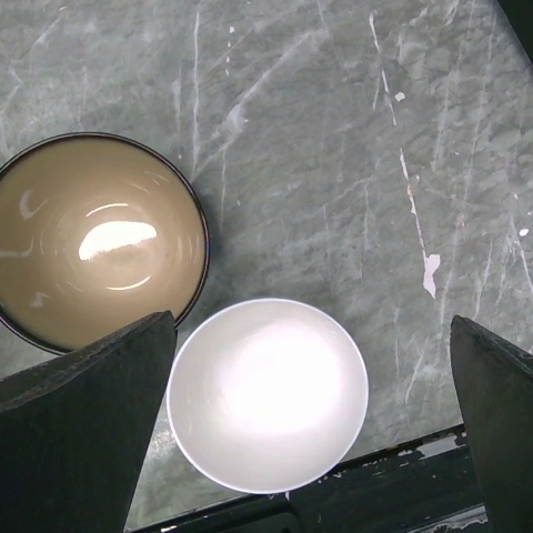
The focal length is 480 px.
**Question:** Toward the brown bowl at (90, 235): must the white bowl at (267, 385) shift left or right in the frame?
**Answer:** left

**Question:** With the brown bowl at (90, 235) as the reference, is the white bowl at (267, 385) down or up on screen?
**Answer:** down

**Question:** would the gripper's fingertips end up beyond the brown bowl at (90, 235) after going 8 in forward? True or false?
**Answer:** True.

